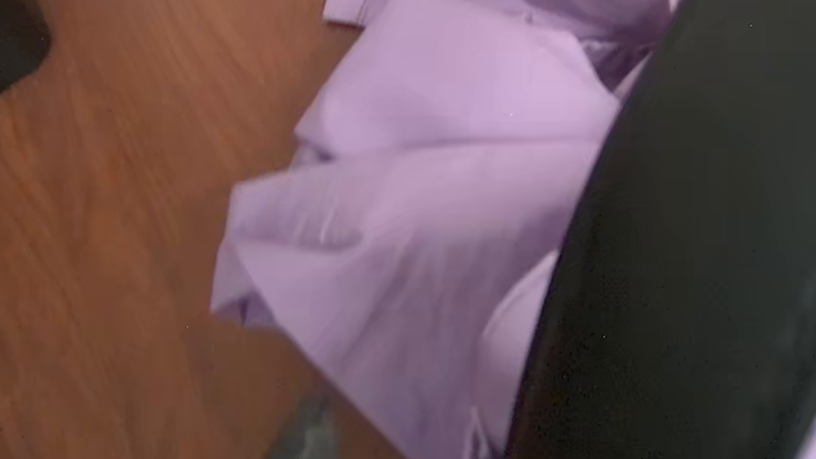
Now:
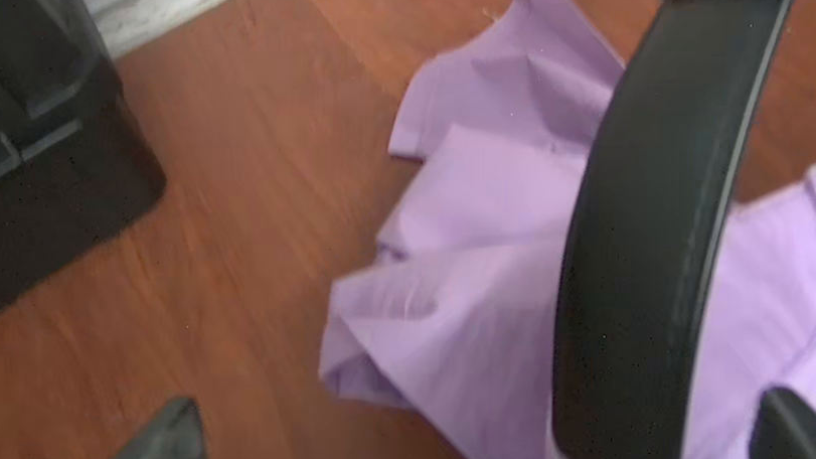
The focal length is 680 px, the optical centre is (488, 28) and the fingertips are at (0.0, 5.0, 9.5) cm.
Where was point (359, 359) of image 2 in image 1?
[257, 299]
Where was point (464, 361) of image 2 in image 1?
[398, 316]
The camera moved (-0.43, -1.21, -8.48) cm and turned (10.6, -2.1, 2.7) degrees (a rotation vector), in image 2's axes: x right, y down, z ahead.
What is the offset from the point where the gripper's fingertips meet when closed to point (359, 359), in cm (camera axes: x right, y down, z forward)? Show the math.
Match in image 1: (257, 299)
Lens distortion: small
Corrected for the turn = (257, 299) rotated by (-10.6, 2.1, -2.7) degrees = (280, 465)
Disparity in y = 465 − 359 = 106 px
Pixels from centre = 465 − 28 = 437 px
Depth = (focal length × move down − pixels from centre × move ahead) ÷ disparity = (680 × (-1.21) − 437 × (-8.48)) ÷ 106 = (-822.8 − (-3705.76)) ÷ 106 = 2882.96 ÷ 106 = 27.2 cm
Right of the camera ≈ -5.2 cm
Down from the camera ≈ 12.4 cm
Offset = (right, down, depth) − fingertips = (-5.2, 12.4, 27.2) − (0.0, 5.0, 9.5) = (-5.2, 7.4, 17.7) cm
Between the fingers? no
